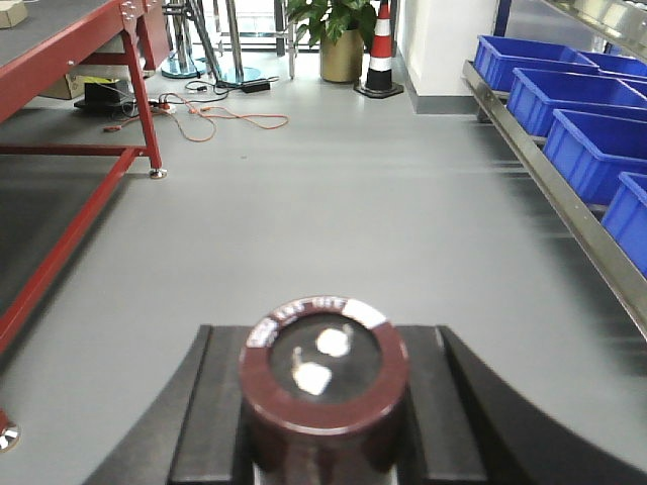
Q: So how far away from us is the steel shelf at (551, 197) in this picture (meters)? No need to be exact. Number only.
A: 1.6
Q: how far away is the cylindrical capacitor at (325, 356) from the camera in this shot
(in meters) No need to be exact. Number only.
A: 0.1
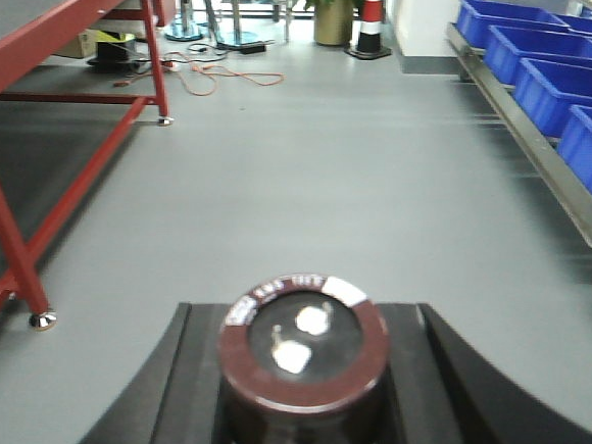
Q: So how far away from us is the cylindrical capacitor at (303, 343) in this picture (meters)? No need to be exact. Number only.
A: 0.1
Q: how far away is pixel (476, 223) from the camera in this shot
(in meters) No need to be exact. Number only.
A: 1.9
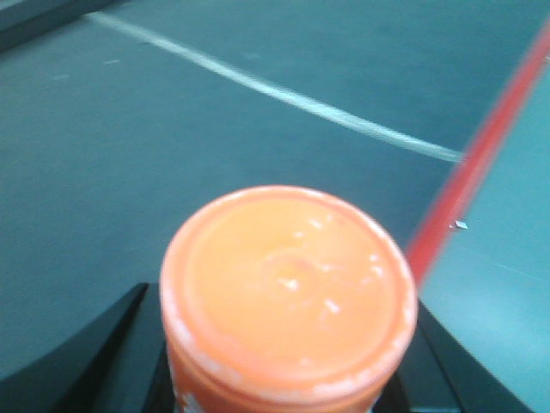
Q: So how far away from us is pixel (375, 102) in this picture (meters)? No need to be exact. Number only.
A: 0.7
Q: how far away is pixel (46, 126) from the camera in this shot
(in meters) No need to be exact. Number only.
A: 0.7
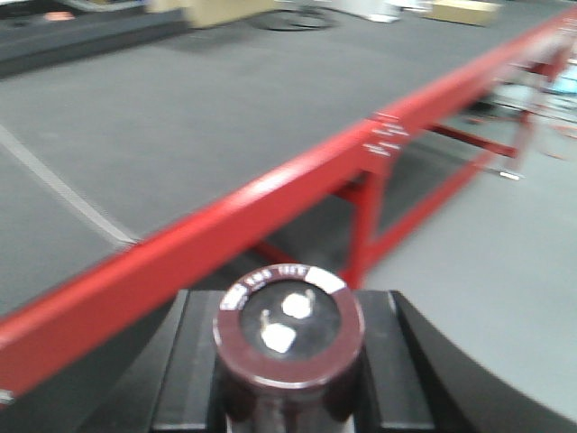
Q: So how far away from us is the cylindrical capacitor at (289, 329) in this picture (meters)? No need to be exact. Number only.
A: 0.1
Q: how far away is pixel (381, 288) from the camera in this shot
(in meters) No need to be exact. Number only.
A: 2.1
